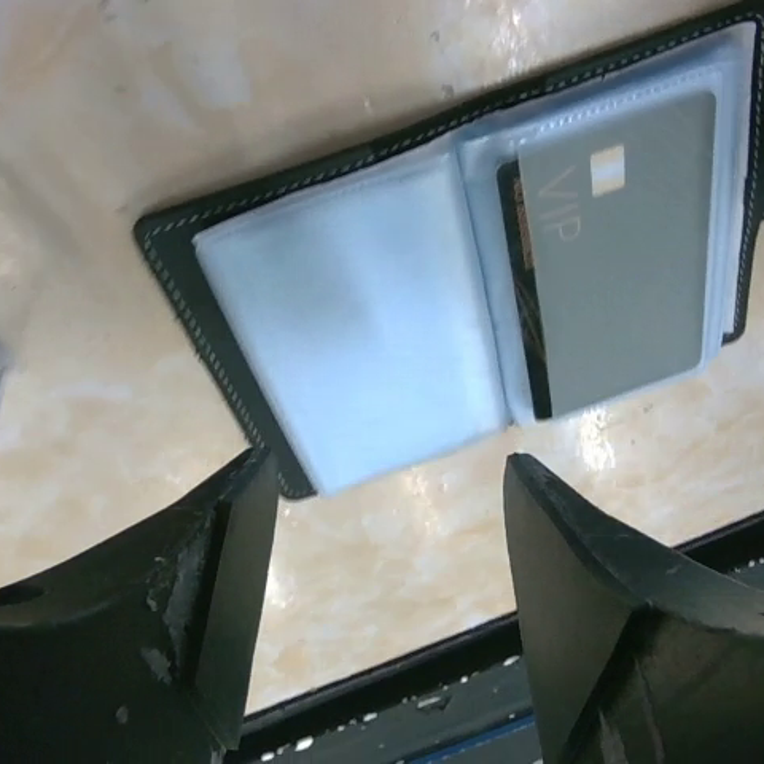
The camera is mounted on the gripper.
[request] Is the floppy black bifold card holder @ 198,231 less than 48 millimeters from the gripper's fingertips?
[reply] No.
